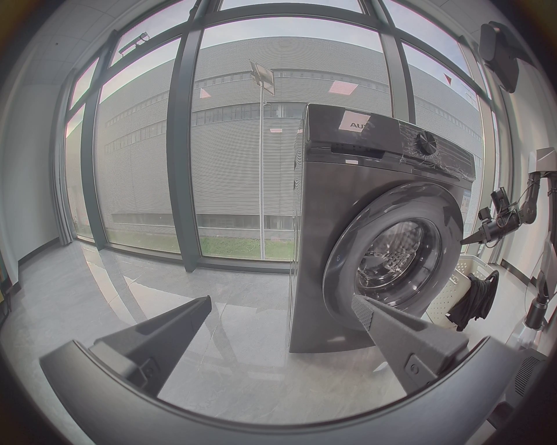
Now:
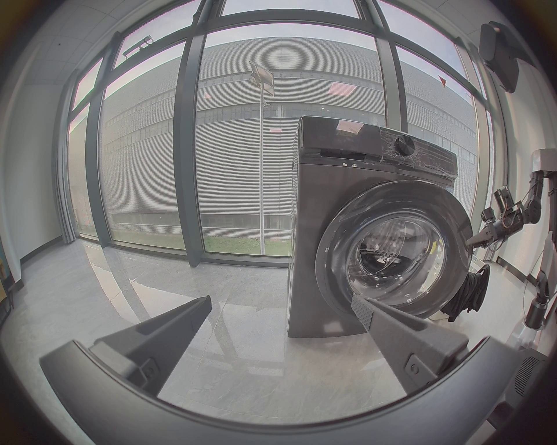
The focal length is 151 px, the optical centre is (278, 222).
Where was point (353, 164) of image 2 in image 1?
[365, 163]
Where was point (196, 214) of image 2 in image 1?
[191, 216]
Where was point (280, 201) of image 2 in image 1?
[280, 201]
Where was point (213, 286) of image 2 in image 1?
[210, 292]
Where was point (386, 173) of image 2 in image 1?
[403, 173]
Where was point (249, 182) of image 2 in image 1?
[247, 183]
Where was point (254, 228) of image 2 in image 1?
[254, 228]
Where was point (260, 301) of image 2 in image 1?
[259, 311]
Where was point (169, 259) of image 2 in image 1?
[165, 263]
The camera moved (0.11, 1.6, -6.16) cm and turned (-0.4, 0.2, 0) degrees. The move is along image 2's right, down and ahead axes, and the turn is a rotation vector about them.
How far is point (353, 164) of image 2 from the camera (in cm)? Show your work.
In image 1: (365, 163)
Lens distortion: too large to triangulate
Depth by eye ≈ 33.9 cm
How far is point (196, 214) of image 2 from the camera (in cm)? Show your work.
In image 1: (191, 216)
Lens distortion: too large to triangulate
Depth by eye ≈ 107.4 cm
